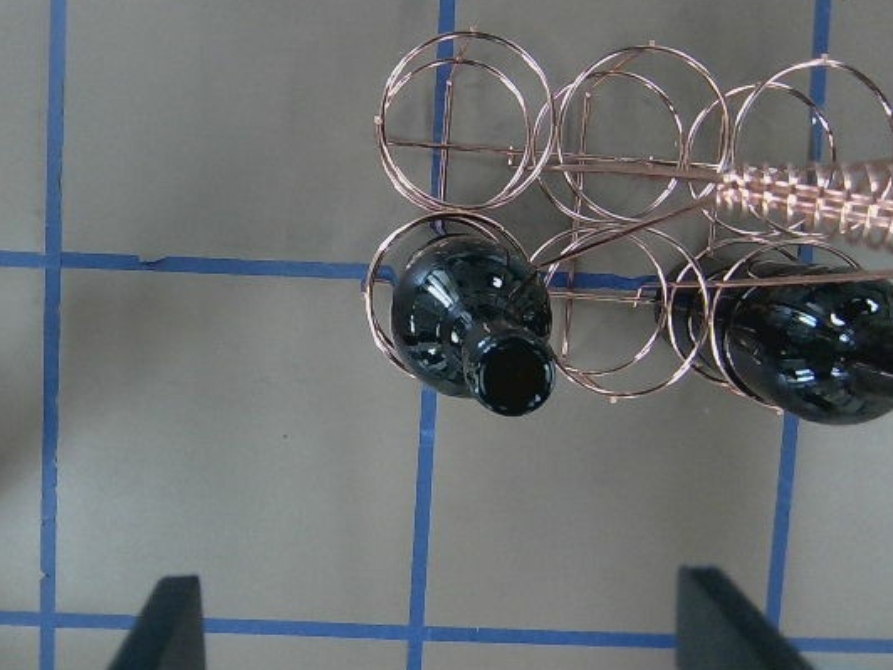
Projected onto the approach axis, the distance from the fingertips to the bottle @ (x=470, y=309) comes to 16 centimeters.
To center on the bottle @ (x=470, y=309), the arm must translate right.
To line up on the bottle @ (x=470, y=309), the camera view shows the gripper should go up.
